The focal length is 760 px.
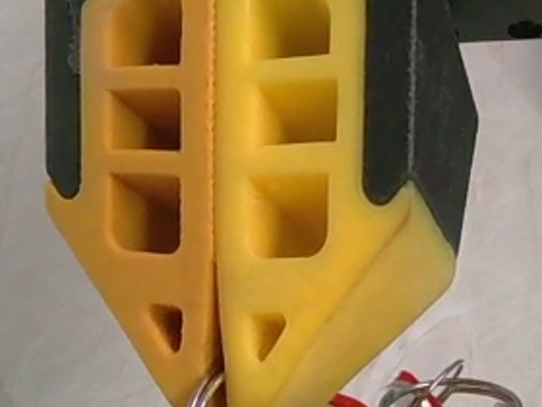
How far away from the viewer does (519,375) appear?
37.4cm

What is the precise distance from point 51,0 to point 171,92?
0.02 m

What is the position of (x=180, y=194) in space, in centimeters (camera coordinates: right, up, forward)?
(-1.2, 0.1, 10.2)

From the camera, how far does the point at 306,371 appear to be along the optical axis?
96 millimetres

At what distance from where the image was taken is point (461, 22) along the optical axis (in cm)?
13.9

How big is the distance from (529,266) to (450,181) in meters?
0.33

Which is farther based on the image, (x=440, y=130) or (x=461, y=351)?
(x=461, y=351)

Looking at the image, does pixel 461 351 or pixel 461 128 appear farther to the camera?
pixel 461 351

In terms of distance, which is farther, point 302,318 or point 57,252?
point 57,252

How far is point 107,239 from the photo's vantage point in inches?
3.98

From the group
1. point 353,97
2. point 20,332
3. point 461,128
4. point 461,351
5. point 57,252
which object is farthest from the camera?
point 57,252

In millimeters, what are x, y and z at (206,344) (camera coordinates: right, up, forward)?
(-8, -17, 97)

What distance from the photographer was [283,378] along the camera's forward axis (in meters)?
0.09

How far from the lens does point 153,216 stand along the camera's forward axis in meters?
0.11

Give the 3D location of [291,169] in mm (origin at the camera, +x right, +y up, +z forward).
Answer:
(3, 4, 91)

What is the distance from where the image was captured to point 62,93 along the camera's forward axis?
104 millimetres

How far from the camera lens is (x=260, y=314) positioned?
0.09 m

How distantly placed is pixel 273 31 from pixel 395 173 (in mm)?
25

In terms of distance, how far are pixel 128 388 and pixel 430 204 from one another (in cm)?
32.2

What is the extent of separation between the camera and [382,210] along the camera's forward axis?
87mm

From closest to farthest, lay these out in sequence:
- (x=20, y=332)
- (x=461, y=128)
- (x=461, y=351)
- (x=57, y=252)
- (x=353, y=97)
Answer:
(x=353, y=97) → (x=461, y=128) → (x=461, y=351) → (x=20, y=332) → (x=57, y=252)

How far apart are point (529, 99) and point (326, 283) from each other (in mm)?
426

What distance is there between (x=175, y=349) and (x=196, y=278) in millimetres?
10
